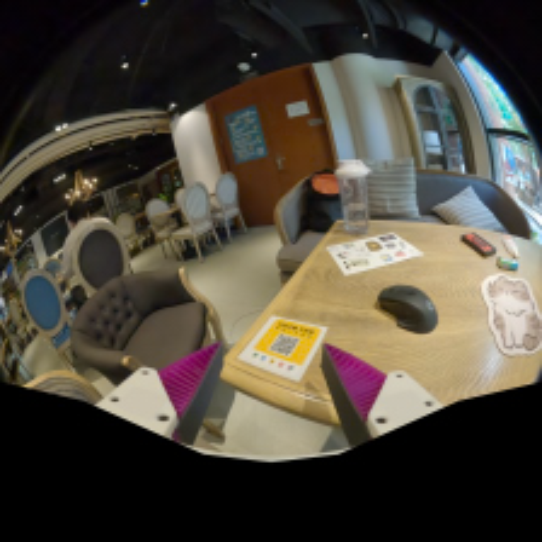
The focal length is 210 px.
Which has the lower depth value, point (185, 136) or point (318, 272)? point (318, 272)
Tell me if point (209, 441) is nearer to the camera than 1.4 m. Reply YES or NO. YES
Check which of point (277, 197) and point (274, 112) is farther from the camera. point (277, 197)
